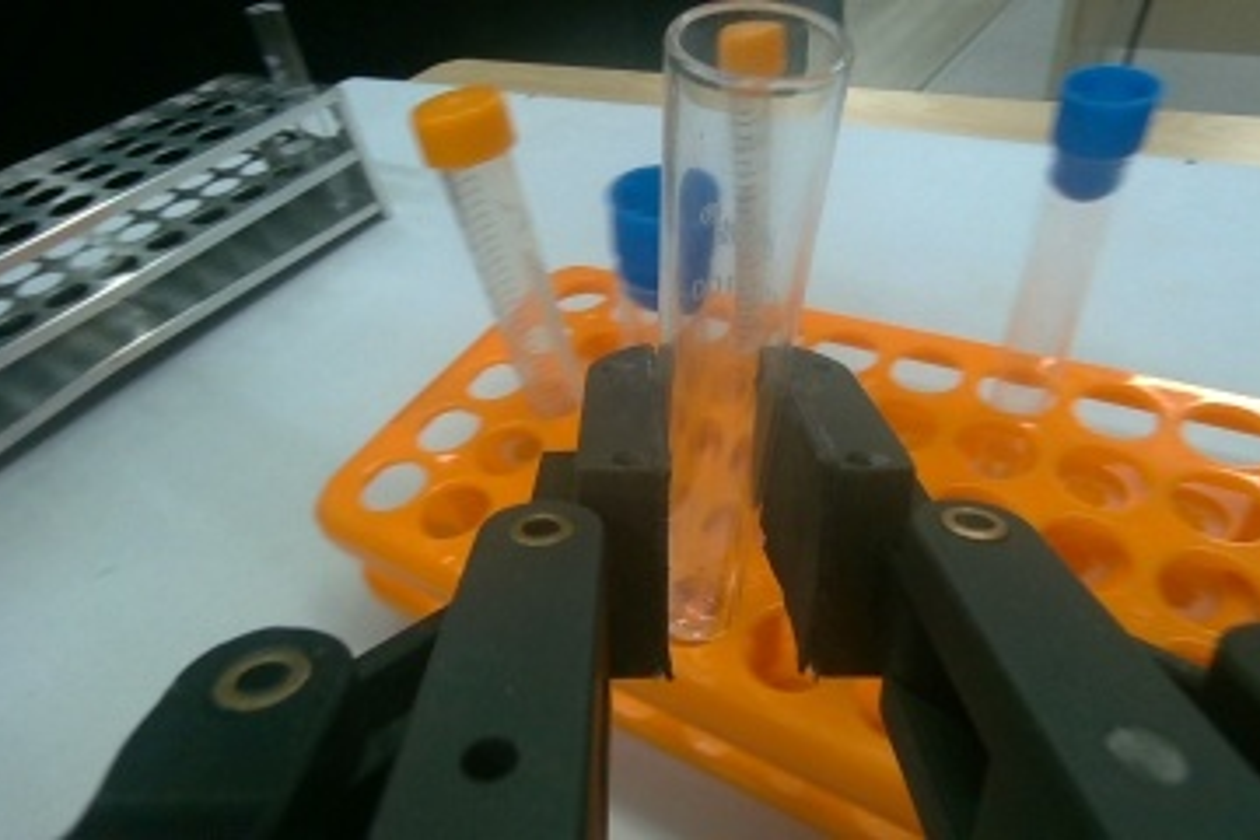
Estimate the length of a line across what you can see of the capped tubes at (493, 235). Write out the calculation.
Physical size: about 8.3 cm
Endpoints: (453, 94), (544, 414)
Size in the image = sqrt((544 - 453)^2 + (414 - 94)^2) = 333 px
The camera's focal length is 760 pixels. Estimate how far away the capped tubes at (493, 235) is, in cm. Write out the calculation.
Depth = focal length * physical size / size in the image = 760 * 8.3 / 333 = 18.9 cm
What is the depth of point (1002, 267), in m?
0.31
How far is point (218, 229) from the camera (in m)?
0.35
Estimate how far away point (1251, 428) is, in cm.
17.4
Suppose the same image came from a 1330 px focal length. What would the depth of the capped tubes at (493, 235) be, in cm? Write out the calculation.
Depth = focal length * physical size / size in the image = 1330 * 8.3 / 333 = 33.2 cm
